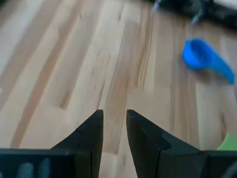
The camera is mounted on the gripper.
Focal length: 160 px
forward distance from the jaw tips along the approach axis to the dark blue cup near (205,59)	233 millimeters
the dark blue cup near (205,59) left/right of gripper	right
